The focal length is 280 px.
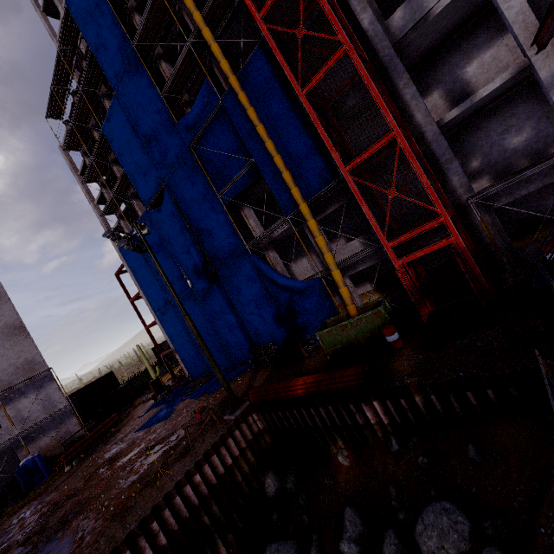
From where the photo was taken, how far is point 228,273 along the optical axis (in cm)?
2097

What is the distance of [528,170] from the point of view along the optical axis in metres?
10.2

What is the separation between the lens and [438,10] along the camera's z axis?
458 inches

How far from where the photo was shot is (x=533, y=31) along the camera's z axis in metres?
10.2

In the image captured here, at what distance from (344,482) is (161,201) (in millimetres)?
23823

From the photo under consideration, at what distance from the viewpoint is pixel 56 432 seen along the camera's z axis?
86.8 ft

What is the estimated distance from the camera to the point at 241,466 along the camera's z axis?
13.0 m

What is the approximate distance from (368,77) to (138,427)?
28.2m

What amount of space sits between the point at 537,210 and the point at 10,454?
53.4 meters

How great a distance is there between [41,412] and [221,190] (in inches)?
1076

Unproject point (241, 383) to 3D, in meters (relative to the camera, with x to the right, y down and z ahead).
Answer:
(-2.41, 7.29, 19.03)

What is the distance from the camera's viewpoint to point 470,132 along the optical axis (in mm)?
15188

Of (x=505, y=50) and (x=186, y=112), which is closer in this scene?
(x=505, y=50)

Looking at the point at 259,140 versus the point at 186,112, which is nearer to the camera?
the point at 259,140

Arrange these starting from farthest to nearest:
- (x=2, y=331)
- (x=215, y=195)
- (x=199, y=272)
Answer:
(x=2, y=331) > (x=199, y=272) > (x=215, y=195)

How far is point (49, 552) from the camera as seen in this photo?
11133 millimetres

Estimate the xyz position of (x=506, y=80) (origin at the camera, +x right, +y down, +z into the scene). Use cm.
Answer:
(933, -796, 1125)

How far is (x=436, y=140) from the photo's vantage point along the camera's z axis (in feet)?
42.0

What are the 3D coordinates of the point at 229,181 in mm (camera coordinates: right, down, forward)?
(-3193, -6475, 18750)

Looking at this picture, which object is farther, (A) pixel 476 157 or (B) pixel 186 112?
(B) pixel 186 112

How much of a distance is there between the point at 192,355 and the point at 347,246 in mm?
19282

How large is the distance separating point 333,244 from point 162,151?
14.8m

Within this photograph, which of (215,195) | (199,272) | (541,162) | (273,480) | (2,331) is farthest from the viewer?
(2,331)
